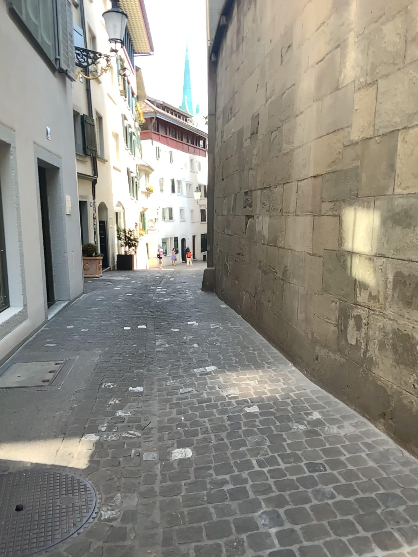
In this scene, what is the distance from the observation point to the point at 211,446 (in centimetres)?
267

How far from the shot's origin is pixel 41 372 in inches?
156

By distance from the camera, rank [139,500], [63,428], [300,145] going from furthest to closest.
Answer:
[300,145] > [63,428] > [139,500]

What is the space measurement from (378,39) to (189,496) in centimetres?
270

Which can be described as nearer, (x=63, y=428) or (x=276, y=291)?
(x=63, y=428)

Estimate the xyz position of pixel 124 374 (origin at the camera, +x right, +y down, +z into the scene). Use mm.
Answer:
(-733, 832, 3947)

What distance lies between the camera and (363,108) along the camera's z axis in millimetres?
2838

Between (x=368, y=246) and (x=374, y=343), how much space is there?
0.60 meters

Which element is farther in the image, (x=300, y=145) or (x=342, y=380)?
(x=300, y=145)

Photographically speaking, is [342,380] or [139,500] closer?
[139,500]

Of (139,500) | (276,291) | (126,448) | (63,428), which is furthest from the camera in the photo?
(276,291)

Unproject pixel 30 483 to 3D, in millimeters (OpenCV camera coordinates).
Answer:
(-912, 1048, 2348)

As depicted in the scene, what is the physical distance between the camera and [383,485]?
7.24 ft

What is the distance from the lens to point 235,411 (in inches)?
122

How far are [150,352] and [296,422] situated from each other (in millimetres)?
2055

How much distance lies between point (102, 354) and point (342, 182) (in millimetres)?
2768

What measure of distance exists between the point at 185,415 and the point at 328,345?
45.2 inches

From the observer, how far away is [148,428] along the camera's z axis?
2.93 meters

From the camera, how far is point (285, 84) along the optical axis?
428 centimetres

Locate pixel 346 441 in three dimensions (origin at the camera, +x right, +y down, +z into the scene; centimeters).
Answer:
(77, 94, 262)

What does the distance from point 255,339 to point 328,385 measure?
1.59 meters

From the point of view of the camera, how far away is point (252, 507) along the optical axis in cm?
210

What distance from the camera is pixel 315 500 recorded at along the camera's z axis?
212cm
